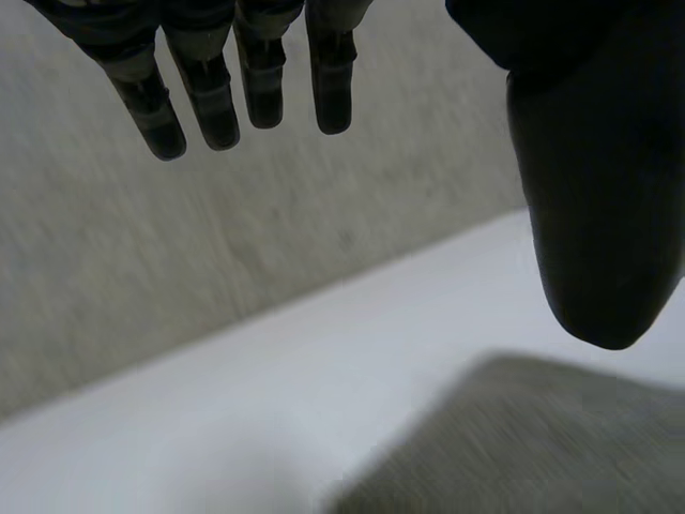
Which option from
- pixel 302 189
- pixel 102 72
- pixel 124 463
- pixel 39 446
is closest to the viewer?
pixel 124 463

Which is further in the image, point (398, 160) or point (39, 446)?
point (398, 160)

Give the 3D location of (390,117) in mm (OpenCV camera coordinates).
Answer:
(85, -263, 769)

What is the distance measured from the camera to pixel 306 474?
1.026 feet

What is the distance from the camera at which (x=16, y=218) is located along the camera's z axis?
520mm

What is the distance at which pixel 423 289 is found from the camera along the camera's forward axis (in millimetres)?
629

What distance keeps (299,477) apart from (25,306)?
17.48 inches

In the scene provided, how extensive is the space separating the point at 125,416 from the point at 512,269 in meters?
0.551

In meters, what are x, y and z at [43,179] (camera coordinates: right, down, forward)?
(-0.381, -0.103, 0.529)

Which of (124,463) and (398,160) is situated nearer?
(124,463)

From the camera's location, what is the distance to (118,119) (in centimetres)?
56.3

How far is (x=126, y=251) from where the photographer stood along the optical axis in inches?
22.90

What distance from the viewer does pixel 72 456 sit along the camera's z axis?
1.334ft

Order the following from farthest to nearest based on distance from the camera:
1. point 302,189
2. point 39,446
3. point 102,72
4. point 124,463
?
point 302,189
point 102,72
point 39,446
point 124,463

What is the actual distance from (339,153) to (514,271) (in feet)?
1.133

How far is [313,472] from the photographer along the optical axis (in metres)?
0.314

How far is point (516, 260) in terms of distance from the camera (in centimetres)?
66.5

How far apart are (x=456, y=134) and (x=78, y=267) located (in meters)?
0.702

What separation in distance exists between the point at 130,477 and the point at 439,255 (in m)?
0.583

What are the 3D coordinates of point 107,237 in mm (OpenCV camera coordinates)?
(-321, -32, 569)

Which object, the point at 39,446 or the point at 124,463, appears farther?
the point at 39,446

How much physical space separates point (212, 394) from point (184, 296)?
20.6cm

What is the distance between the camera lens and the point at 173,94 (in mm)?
590
